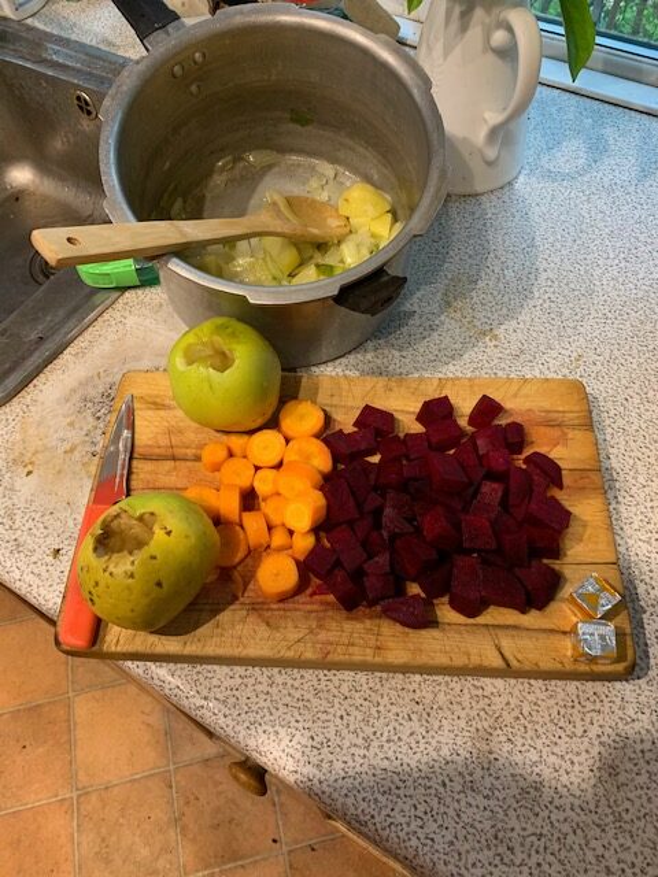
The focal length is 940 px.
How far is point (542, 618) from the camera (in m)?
0.62
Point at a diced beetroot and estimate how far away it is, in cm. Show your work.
Pixel: (466, 585)
Edge pixels: (465, 555), (468, 617)
Apparent size = √((468 - 465)² + (617 - 555)²) = 62 px
Actual size ≈ 4.0 cm
Depth = focal length · actual size / apparent size = 940 · 4.0 / 62 = 60.6 cm
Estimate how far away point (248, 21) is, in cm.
70.9
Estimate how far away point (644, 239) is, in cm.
81.9
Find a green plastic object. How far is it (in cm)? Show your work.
Pixel: (119, 274)
Edge pixels: (78, 273), (158, 274)
Apparent size = √((158 - 78)² + (274 - 273)²) = 80 px
Actual size ≈ 6.5 cm
Depth = focal length · actual size / apparent size = 940 · 6.5 / 80 = 76.4 cm
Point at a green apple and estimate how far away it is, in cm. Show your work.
Pixel: (147, 559)
Edge pixels: (93, 610), (200, 509)
Apparent size = √((200 - 93)² + (610 - 509)²) = 147 px
Actual size ≈ 9.1 cm
Depth = focal length · actual size / apparent size = 940 · 9.1 / 147 = 58.2 cm
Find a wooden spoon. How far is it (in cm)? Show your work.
Pixel: (187, 233)
Edge pixels: (36, 247), (346, 219)
Apparent size = √((346 - 36)² + (247 - 219)²) = 311 px
Actual size ≈ 20.4 cm
Depth = focal length · actual size / apparent size = 940 · 20.4 / 311 = 61.7 cm
